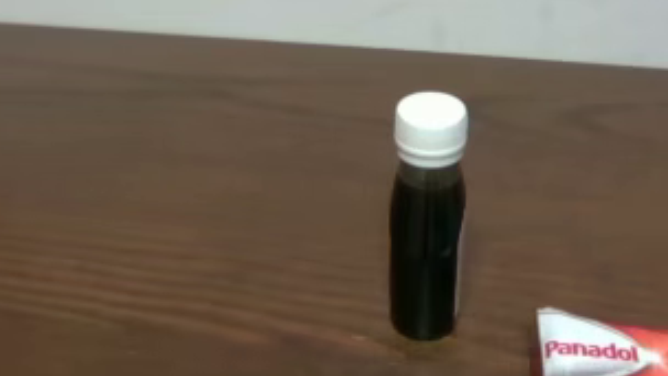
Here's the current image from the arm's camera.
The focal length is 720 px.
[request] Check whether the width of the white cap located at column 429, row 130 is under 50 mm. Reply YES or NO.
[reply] YES.
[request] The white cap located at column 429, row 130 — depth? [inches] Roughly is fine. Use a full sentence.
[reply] From where the picture was taken, the white cap located at column 429, row 130 is about 11 in away.
